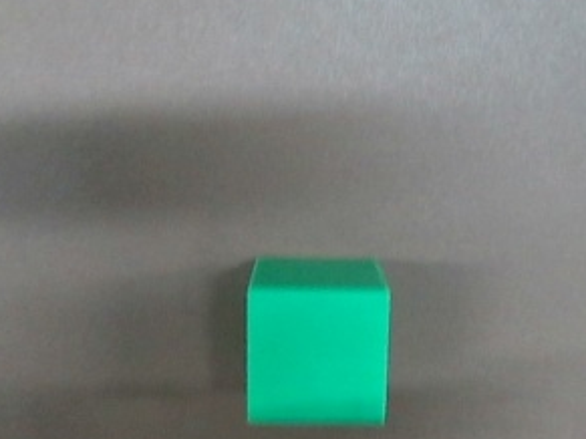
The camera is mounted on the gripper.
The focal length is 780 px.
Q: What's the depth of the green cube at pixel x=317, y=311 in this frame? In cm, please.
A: roughly 19.1cm
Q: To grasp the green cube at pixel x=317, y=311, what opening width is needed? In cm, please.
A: roughly 3.4cm
